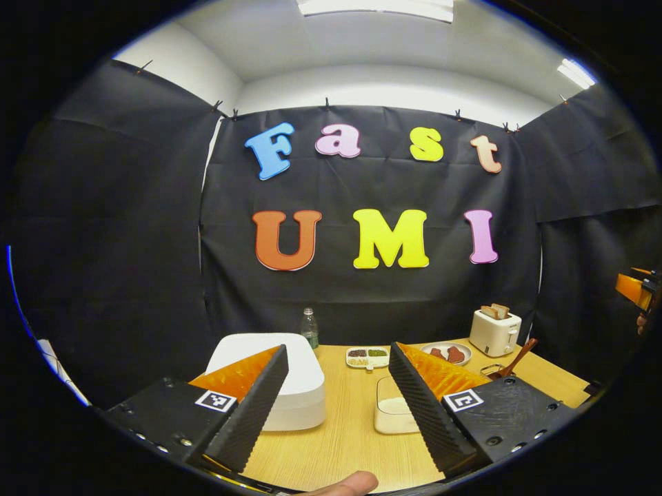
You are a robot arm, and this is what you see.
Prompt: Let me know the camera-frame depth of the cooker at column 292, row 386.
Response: 0.300 meters.

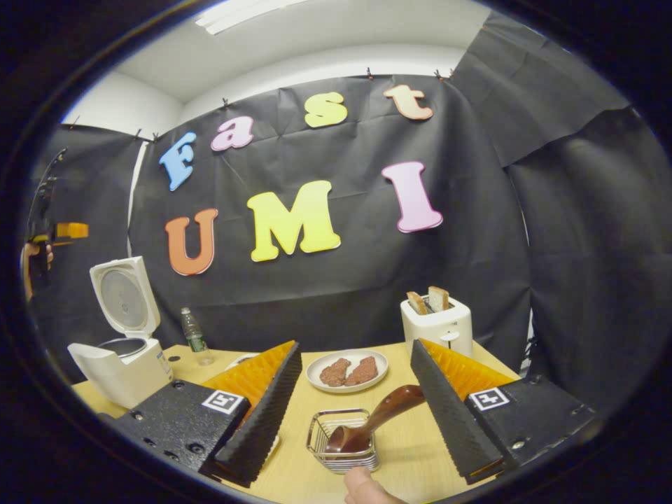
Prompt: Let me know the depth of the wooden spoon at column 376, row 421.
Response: 0.150 meters.

